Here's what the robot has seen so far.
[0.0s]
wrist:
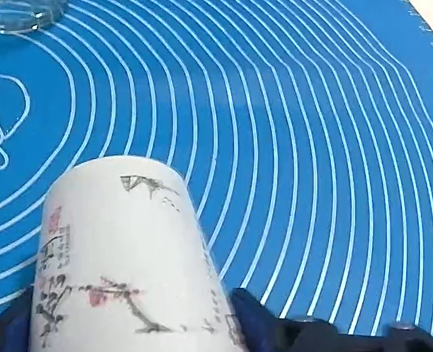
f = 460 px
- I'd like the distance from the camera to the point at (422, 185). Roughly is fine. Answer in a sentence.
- Seen from the camera, the point at (422, 185) lies at a depth of 226 mm.
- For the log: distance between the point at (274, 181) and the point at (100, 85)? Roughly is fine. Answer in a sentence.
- The point at (274, 181) and the point at (100, 85) are 98 mm apart.
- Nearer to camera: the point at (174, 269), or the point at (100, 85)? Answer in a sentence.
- Of the point at (100, 85) and the point at (174, 269), the one nearer the lens is the point at (174, 269).
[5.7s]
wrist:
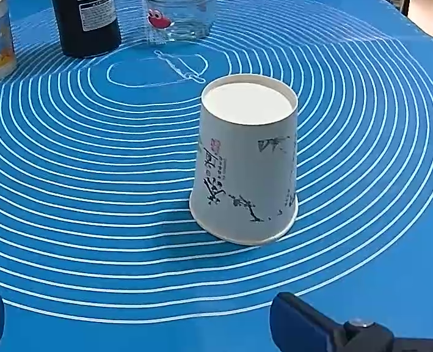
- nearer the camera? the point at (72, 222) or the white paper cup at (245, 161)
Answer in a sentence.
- Between the point at (72, 222) and the white paper cup at (245, 161), the one that comes first in depth is the white paper cup at (245, 161).
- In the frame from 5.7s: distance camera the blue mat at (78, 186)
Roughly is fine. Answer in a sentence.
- Seen from the camera, the blue mat at (78, 186) lies at a depth of 304 mm.
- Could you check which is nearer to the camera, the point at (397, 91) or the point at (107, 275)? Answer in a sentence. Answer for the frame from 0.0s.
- In the depth comparison of the point at (397, 91) and the point at (107, 275), the closer one is the point at (107, 275).
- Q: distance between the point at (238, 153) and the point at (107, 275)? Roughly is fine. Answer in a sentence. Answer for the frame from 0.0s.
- Taking depth into account, the point at (238, 153) and the point at (107, 275) are 119 mm apart.
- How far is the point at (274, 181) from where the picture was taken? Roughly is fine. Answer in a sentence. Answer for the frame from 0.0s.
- The point at (274, 181) appears at a camera distance of 208 mm.
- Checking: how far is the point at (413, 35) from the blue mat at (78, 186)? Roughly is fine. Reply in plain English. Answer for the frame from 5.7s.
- Straight-line distance, the point at (413, 35) to the blue mat at (78, 186): 436 mm.
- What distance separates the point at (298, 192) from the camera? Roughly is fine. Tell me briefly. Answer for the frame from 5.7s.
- The depth at the point at (298, 192) is 300 mm.
